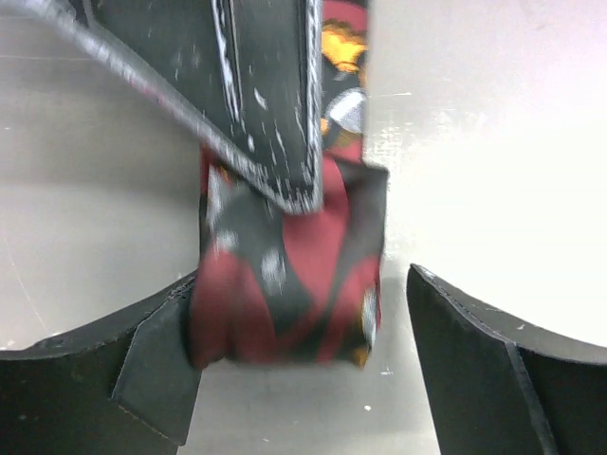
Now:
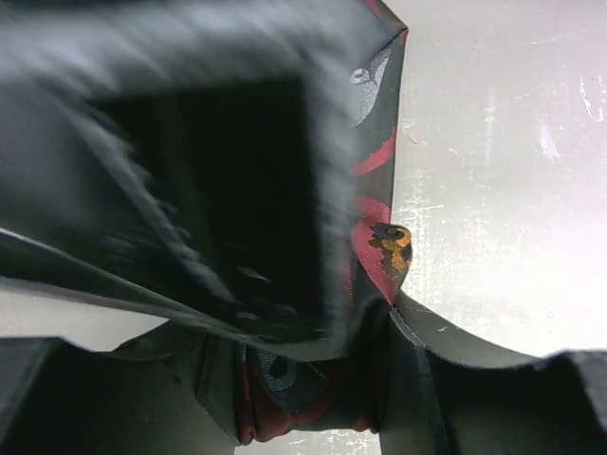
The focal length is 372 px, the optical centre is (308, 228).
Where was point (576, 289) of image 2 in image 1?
[529, 174]
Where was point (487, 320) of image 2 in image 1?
[452, 201]
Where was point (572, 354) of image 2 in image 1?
on the gripper
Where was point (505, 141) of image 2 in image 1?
[459, 41]
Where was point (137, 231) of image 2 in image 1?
moved
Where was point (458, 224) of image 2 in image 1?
[421, 110]
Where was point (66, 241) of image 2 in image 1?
moved
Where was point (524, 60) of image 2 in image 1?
out of view
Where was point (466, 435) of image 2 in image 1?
on the gripper
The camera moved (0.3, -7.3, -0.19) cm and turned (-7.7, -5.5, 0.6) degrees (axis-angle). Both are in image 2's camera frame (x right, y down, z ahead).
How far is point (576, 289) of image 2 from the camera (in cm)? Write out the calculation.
Match in image 1: (529, 174)
Lens distortion: small
Corrected for the turn = (529, 174) rotated by (7.7, 5.5, -0.6) degrees = (588, 113)
Parallax in y = 113 − 289 = -176 px
Pixels from centre = 113 − 228 = -115 px
Depth = (focal length × move down − pixels from centre × move ahead) ÷ parallax = (372 × (-7.3) − (-115) × (-0.19)) ÷ (-176) = (-2715.6 − 21.85) ÷ (-176) = -2737.45 ÷ (-176) = 15.6 cm
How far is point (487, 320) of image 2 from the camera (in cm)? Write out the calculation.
Match in image 1: (452, 201)
Lens distortion: small
Corrected for the turn = (452, 201) rotated by (7.7, 5.5, -0.6) degrees = (498, 146)
Parallax in y = 146 − 320 = -174 px
Pixels from centre = 146 − 228 = -82 px
Depth = (focal length × move down − pixels from centre × move ahead) ÷ parallax = (372 × (-7.3) − (-82) × (-0.19)) ÷ (-174) = (-2715.6 − 15.58) ÷ (-174) = -2731.18 ÷ (-174) = 15.7 cm
